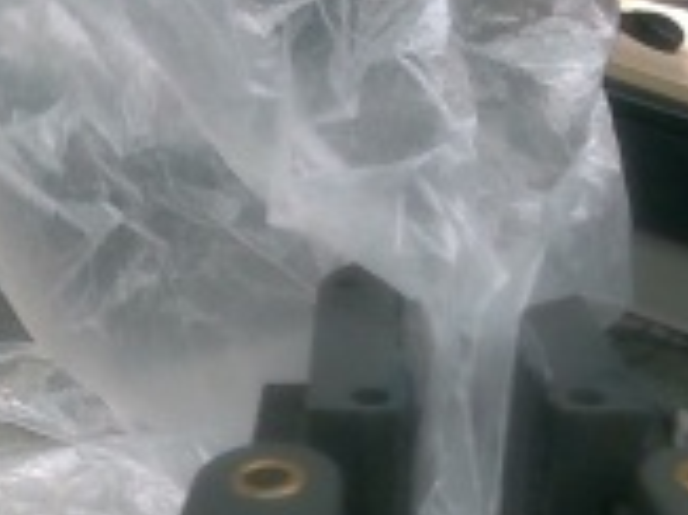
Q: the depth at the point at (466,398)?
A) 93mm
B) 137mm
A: A
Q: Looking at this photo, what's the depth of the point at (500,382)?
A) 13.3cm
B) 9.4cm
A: B
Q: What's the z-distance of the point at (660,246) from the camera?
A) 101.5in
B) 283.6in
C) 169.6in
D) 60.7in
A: D
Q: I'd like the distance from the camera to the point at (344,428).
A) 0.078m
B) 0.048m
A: A
